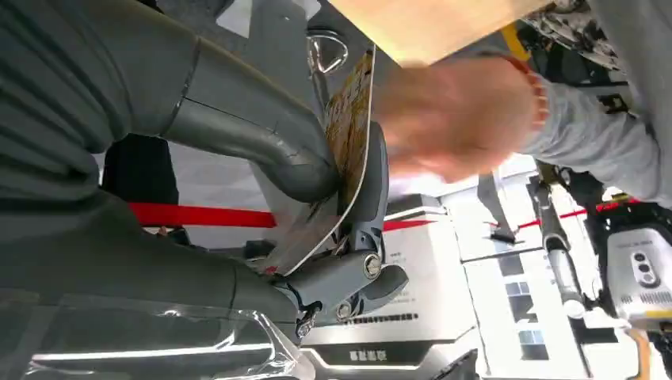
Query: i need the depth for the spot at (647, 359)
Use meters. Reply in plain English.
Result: The camera is separated from the spot at (647, 359) by 1.36 metres.
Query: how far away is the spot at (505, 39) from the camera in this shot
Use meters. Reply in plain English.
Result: By my estimate, the spot at (505, 39) is 1.86 metres from the camera.
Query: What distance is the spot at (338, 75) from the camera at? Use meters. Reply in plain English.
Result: From the lens, the spot at (338, 75) is about 2.02 metres away.
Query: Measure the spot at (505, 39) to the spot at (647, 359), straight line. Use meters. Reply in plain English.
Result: The distance from the spot at (505, 39) to the spot at (647, 359) is 1.61 metres.
